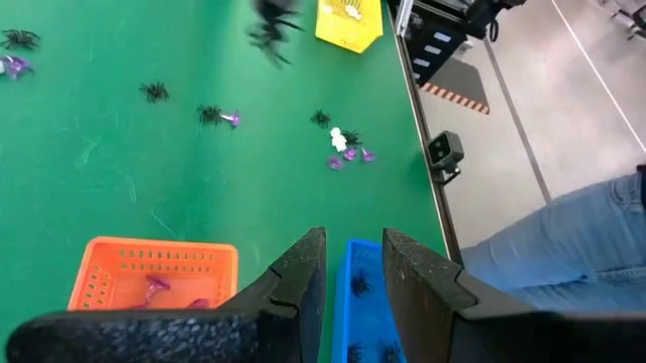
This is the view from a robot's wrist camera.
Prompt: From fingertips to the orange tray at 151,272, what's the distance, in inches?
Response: 10.0

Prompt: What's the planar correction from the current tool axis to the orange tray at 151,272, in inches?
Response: 6.6 to the left / 4.7 down

